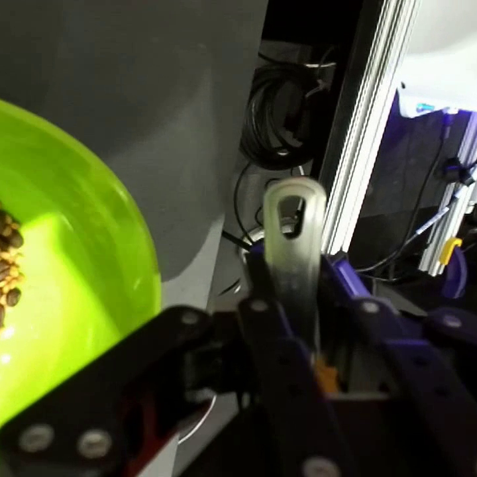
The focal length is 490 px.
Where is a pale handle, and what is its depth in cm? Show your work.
Position in the image: (290, 244)
Edge pixels: (265, 262), (320, 265)
Size in pixels = √((320 − 265)² + (265 − 262)²) = 55 px
Physical size ≈ 1.7 cm
Distance from the camera = focal length × physical size / size in pixels = 490 × 1.7 / 55 = 15.1 cm
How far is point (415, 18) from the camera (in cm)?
48.0
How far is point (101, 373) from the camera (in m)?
0.099
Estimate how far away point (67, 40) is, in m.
0.228
